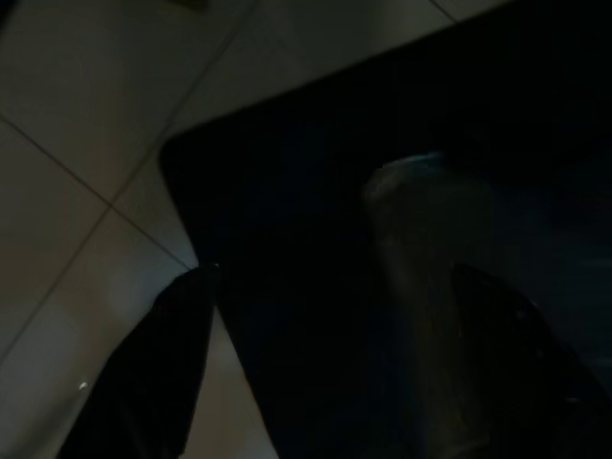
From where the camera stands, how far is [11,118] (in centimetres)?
61.1

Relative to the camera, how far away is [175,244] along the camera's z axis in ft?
2.049

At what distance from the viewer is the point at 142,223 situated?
2.046 feet

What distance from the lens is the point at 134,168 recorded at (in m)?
0.616

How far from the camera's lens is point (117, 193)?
622 mm

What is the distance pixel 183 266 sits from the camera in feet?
2.059

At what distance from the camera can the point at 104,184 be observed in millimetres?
623

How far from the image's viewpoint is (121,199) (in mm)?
623
